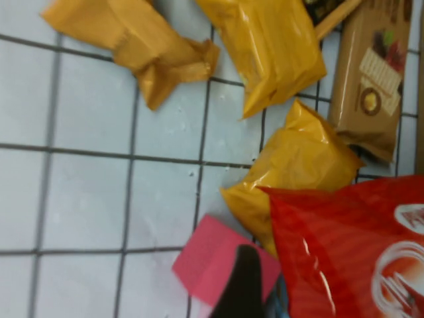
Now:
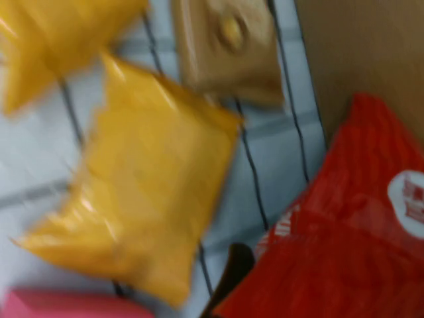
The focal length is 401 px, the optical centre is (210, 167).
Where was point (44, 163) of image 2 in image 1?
[242, 150]
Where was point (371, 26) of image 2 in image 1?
out of view
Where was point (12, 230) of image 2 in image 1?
[216, 182]
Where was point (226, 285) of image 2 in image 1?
on the gripper
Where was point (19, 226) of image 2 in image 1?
[219, 181]
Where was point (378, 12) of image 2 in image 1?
out of view
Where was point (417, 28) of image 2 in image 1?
out of view
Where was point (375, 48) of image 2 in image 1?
out of view
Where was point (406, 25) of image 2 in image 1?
out of view
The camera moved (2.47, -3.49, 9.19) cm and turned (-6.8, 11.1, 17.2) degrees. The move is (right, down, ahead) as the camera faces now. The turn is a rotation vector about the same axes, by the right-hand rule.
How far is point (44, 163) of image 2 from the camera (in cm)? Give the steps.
Match in image 1: (242, 150)
Lens distortion: small
Without the rotation = (242, 150) rotated by (6.8, -11.1, -17.2) degrees = (151, 105)
Parallax in x = 151 - 44 = 107 px
Pixels from centre = 151 - 210 = -59 px
Depth = (focal length * move right - pixels from centre * move ahead) / parallax = (401 * 2.47 - (-59) * 9.19) / 107 = (990.47 - (-542.21)) / 107 = 1532.68 / 107 = 14.3 cm
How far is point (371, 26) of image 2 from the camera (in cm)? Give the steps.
Match in image 1: out of view, so can't triangulate
Depth ~ 17.2 cm
